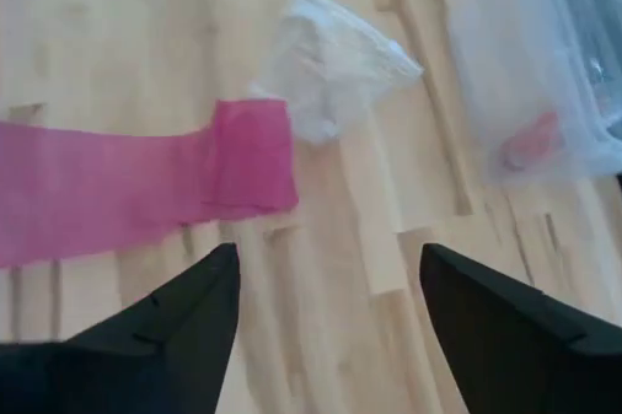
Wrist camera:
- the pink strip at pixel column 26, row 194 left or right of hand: Left.
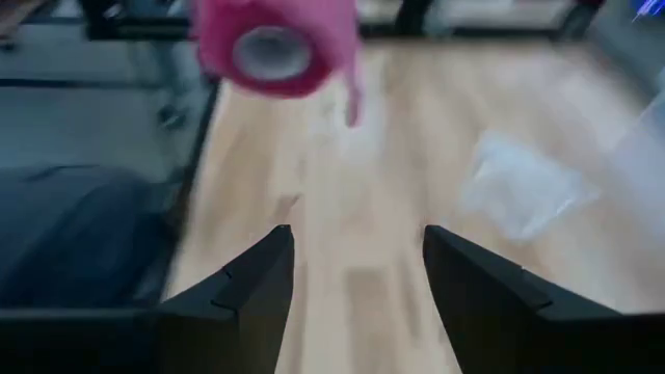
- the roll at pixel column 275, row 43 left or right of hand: Left.
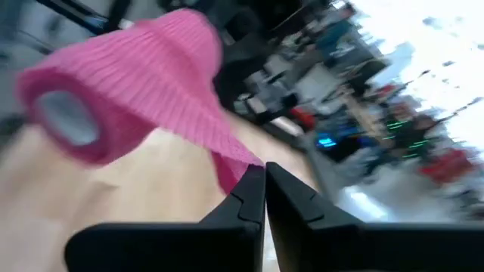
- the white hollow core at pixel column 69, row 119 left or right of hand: Left.
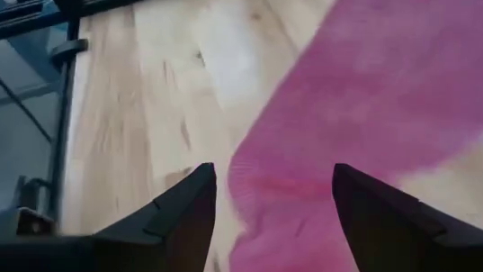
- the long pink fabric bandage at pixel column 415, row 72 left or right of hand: Right.
